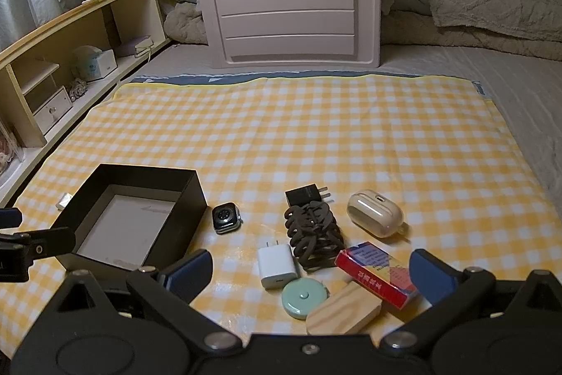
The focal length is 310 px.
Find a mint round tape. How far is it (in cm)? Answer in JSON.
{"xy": [303, 298], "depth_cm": 31.7}
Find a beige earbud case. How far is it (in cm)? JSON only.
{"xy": [375, 214], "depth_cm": 36.8}
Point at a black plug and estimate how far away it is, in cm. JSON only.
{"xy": [305, 195], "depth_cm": 42.1}
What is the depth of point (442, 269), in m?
0.099
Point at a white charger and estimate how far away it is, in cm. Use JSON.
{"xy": [276, 267], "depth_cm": 33.4}
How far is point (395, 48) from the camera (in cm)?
91.6
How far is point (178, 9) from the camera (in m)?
1.008
